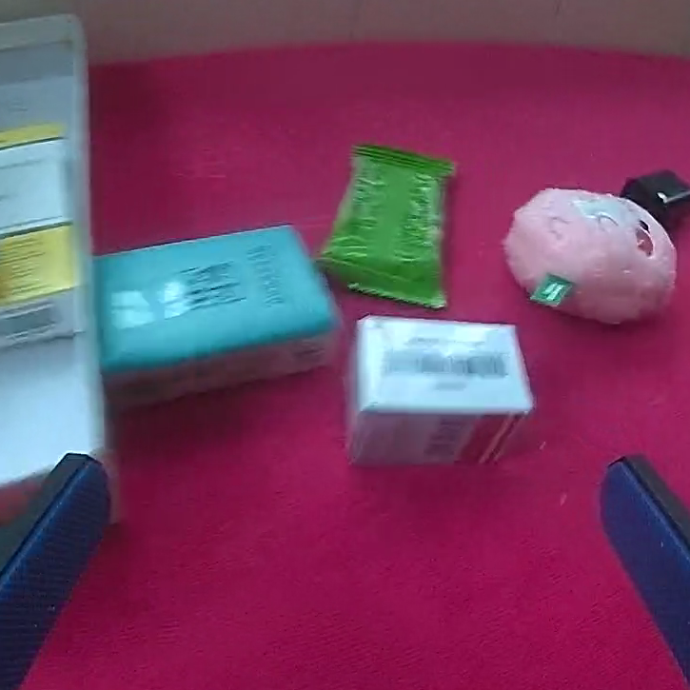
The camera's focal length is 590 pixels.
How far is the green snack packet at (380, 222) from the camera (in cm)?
24.6
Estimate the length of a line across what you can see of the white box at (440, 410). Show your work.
True size ~ 4.3 cm
Edges: (440, 320), (440, 463)
Apparent size = 463 - 320 = 143 px
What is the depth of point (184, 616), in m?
0.132
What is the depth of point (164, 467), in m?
0.162
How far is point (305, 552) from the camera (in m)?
0.151
